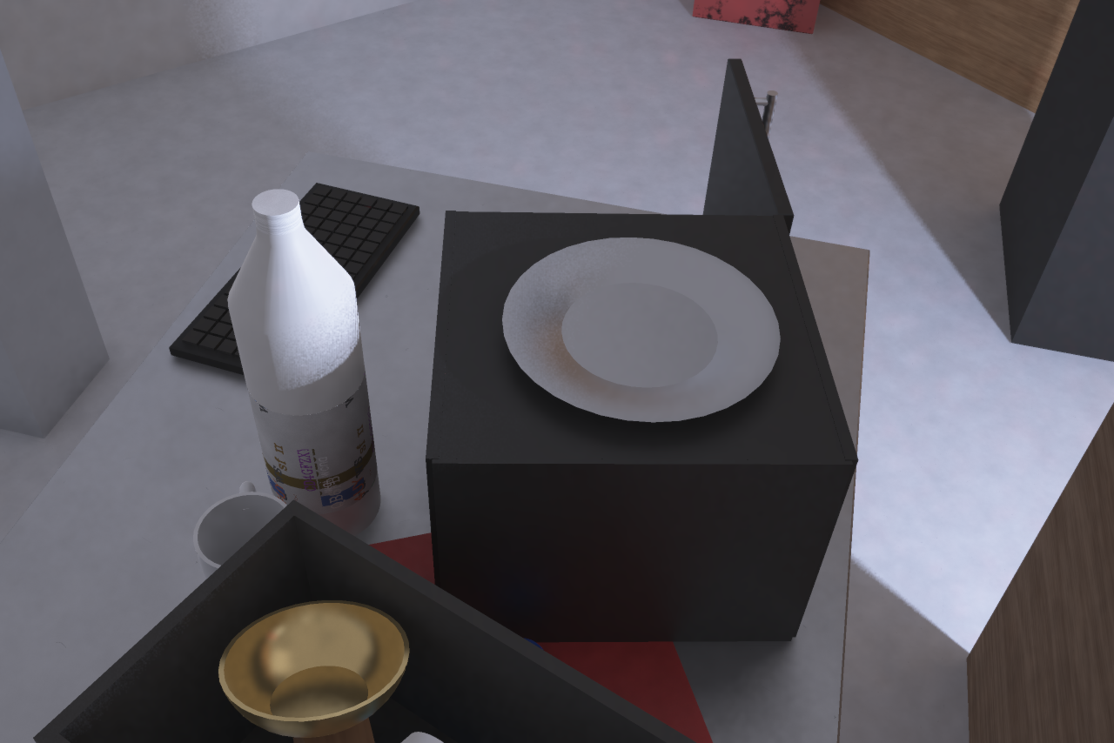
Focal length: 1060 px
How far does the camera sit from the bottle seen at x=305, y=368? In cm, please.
74.1
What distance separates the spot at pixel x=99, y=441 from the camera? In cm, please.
95.0
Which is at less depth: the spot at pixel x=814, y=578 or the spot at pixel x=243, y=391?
spot at pixel x=814, y=578
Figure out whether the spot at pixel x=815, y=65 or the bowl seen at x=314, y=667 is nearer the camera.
bowl seen at x=314, y=667
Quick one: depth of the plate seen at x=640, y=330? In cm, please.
76.1
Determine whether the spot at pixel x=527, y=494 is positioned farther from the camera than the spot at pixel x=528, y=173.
Nope.
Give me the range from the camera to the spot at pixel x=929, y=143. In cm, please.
277.6
